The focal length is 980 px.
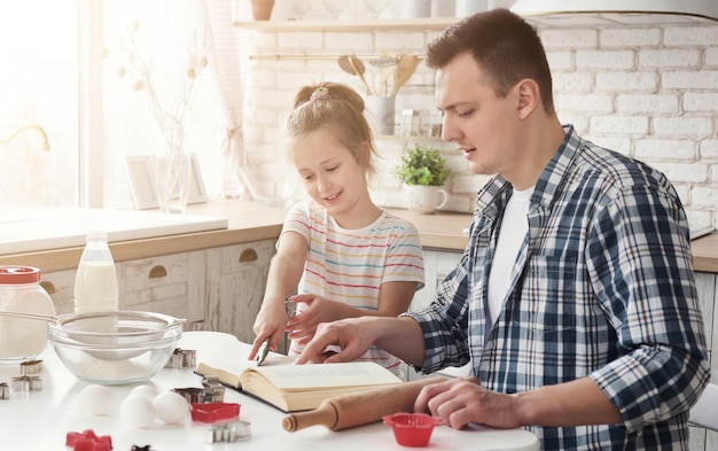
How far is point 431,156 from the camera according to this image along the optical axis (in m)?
3.94

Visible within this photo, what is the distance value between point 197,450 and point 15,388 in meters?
0.44

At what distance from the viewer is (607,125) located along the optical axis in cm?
366

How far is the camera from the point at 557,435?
1708 mm

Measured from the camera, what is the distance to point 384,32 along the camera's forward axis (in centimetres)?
405

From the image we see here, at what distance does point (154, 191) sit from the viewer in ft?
12.7

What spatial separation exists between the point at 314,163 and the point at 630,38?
1.75m

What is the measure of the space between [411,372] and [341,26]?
1.48 m

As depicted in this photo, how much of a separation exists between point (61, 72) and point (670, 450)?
2.77 m

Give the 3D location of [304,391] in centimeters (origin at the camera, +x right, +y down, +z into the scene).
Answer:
(-8, 25, 148)

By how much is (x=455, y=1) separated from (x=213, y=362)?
2465 millimetres

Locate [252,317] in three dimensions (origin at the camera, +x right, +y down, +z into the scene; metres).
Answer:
(-0.38, 0.33, 3.53)

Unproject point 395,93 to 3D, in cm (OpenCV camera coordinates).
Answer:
(15, -53, 397)

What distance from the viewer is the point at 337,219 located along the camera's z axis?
2.44 metres

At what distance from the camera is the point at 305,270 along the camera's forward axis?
7.97 ft

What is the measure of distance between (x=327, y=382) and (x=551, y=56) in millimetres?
2512

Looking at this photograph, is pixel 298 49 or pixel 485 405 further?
pixel 298 49

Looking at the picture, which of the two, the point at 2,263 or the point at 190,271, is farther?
the point at 190,271

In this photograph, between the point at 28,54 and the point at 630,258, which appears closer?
the point at 630,258

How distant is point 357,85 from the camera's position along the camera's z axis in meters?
4.12

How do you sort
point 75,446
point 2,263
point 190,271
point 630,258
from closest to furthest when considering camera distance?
point 75,446, point 630,258, point 2,263, point 190,271

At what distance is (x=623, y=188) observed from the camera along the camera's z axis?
166 centimetres

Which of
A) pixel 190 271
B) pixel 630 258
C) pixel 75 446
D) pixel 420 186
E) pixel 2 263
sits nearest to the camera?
pixel 75 446
